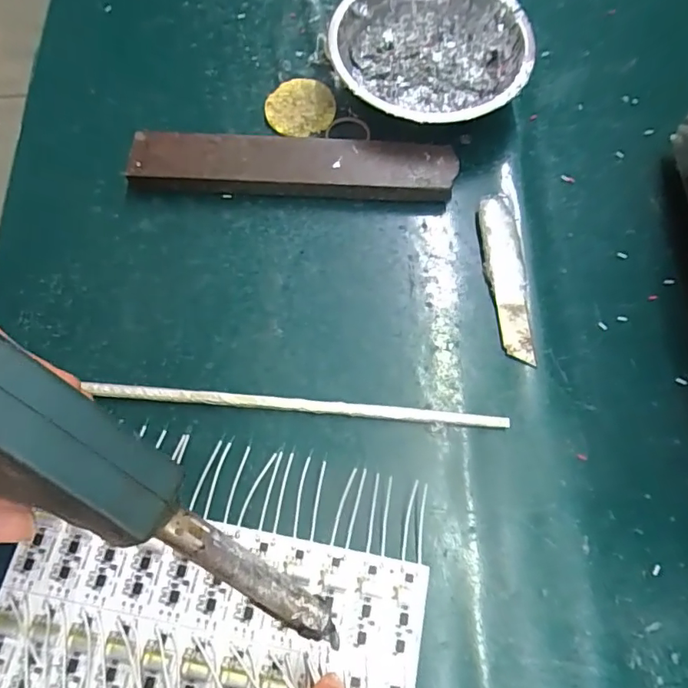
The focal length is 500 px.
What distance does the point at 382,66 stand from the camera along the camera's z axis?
334 millimetres

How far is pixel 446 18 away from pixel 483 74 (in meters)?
0.05

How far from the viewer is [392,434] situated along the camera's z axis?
266 mm

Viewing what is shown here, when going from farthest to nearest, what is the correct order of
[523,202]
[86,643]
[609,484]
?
[523,202], [609,484], [86,643]

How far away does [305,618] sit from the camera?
0.20 m

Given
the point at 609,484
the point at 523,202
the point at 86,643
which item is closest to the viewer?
the point at 86,643

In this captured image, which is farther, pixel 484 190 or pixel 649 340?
pixel 484 190

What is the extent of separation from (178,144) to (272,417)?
180 mm

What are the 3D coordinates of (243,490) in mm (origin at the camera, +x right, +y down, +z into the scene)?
(-51, 74, 258)

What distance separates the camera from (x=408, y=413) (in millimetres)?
267

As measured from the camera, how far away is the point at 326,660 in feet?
0.77

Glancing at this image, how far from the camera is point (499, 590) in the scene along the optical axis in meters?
0.24

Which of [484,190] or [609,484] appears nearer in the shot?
[609,484]

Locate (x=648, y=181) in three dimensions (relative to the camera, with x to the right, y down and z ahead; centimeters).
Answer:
(19.2, -10.3, 31.4)

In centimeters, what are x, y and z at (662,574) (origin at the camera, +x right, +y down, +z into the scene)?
(15.3, 11.1, 24.7)

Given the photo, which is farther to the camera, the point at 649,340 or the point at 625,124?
the point at 625,124

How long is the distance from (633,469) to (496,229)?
148mm

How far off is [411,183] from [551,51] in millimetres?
159

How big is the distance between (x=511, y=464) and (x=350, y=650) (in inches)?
4.63

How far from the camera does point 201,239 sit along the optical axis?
1.007 feet

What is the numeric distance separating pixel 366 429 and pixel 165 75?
352 mm

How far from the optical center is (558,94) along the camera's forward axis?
0.33 metres

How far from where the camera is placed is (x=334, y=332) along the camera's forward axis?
0.29 metres
